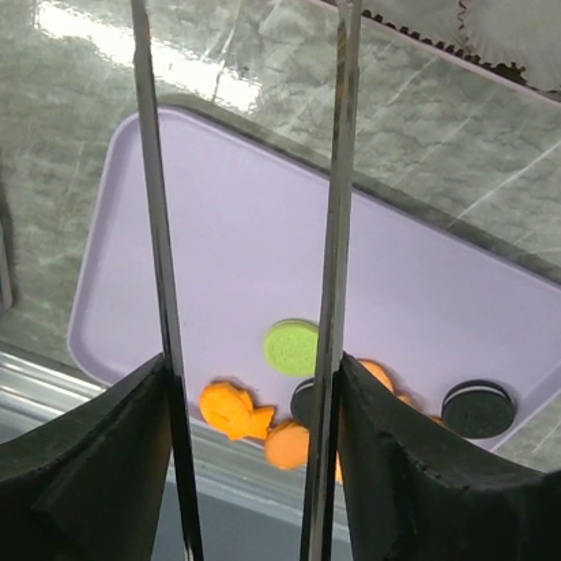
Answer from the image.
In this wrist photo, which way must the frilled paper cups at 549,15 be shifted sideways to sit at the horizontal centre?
left
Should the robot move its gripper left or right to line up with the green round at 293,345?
right
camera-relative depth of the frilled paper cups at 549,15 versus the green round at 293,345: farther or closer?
closer
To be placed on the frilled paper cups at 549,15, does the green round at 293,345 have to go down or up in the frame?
up
